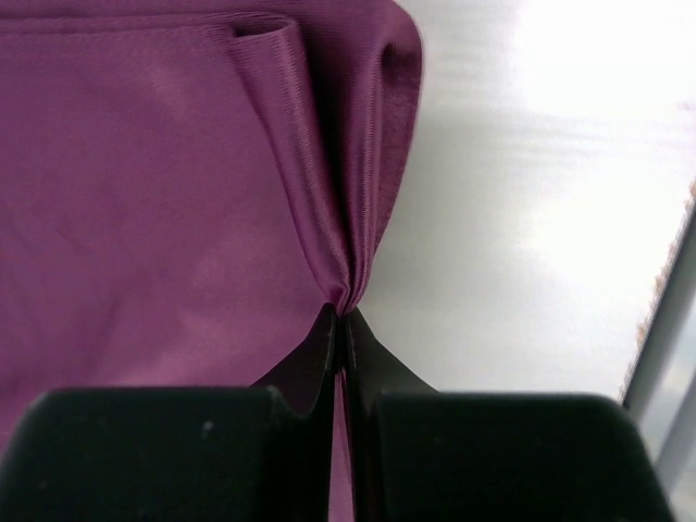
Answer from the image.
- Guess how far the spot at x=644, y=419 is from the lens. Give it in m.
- Depth: 0.156 meters.
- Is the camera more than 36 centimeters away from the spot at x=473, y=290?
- Nope.
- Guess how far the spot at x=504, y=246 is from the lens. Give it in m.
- Estimated at 0.136 meters.
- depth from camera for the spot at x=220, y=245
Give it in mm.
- Around 156 millimeters.
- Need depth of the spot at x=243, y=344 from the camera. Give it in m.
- 0.178 meters or so.
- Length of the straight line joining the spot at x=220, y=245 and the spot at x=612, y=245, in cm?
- My estimate is 13.0 centimeters.
